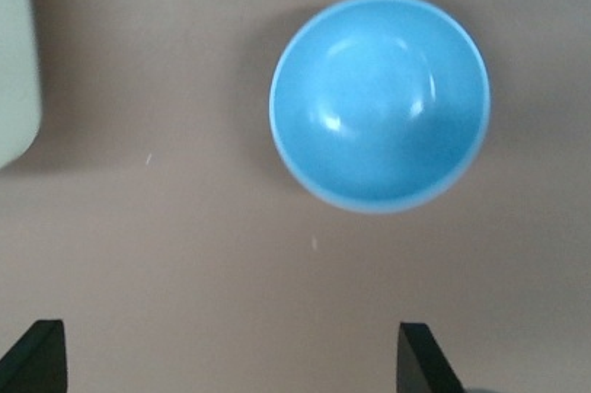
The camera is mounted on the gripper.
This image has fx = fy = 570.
**Estimate how far the blue bowl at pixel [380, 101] sits to the left or right of the gripper tips.**
Right: 8.7 centimeters.

**In the gripper's own coordinates, how far up or down is the blue bowl from its approach axis?**
Up: 7.1 centimeters.

**What's the remaining forward stroke to the blue bowl?**
22.7 centimeters.

